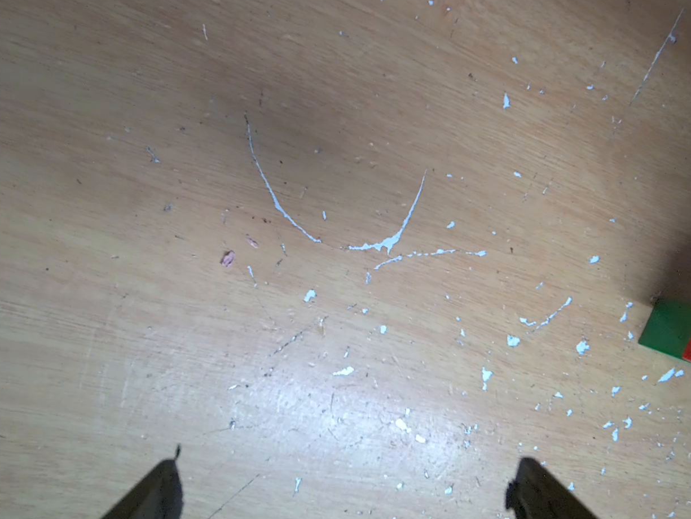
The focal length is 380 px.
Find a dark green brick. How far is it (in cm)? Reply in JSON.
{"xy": [673, 318], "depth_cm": 23.7}
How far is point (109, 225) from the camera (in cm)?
18.5
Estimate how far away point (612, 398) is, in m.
0.254
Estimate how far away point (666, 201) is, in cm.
24.1
